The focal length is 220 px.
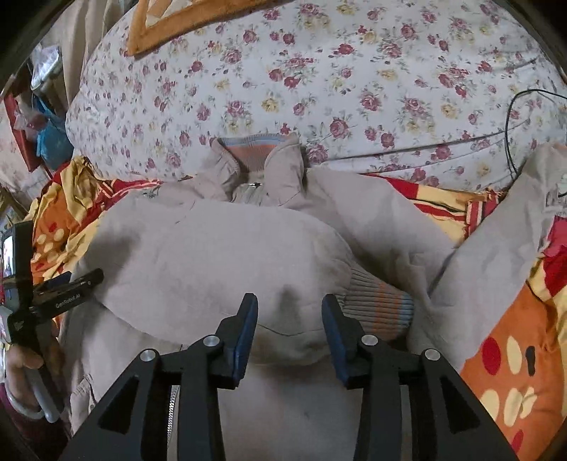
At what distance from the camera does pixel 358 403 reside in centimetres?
10.9

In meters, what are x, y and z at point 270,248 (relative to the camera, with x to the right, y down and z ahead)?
(-0.014, 0.004, 0.178)

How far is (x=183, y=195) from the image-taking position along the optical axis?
28.4cm

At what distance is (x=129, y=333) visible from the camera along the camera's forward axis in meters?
0.157

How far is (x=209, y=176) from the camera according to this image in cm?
28.4

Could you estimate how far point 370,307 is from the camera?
129 millimetres

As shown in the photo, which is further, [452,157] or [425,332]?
[452,157]

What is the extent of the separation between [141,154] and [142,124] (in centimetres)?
6.7

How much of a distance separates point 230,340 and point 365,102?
301 millimetres

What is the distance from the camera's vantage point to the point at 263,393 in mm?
120

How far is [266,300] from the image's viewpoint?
154 millimetres

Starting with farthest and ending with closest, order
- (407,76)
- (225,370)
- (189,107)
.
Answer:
(189,107) → (407,76) → (225,370)

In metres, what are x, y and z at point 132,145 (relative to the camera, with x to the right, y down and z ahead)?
(-0.344, -0.216, 0.359)

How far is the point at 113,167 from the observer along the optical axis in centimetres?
40.1

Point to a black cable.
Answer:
(506, 134)

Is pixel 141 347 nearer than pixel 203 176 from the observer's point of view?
Yes

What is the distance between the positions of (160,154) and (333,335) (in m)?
0.428

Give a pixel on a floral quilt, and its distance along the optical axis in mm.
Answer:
(319, 78), 240 mm

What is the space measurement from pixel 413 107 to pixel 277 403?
351mm
